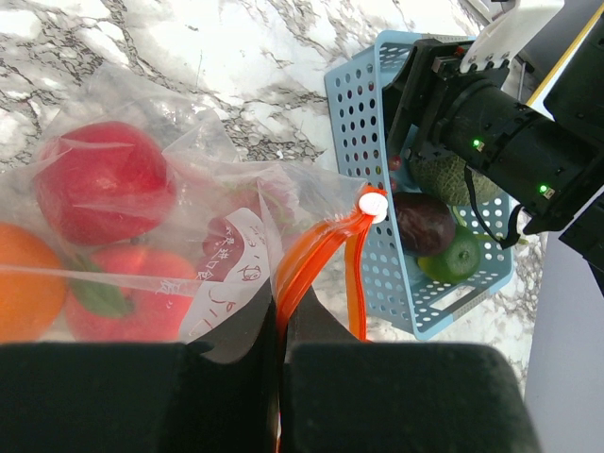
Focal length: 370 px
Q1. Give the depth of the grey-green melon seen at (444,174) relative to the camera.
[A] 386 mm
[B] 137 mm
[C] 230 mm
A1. [A]

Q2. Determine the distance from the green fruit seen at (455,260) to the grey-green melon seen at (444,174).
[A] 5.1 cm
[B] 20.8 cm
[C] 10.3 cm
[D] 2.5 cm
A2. [C]

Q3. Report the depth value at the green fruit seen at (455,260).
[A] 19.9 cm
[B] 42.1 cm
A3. [B]

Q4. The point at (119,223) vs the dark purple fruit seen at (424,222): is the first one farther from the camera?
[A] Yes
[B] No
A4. [B]

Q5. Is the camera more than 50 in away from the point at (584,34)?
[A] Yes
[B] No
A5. [B]

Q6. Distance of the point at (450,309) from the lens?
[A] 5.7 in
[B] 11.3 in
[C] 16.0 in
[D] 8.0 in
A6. [C]

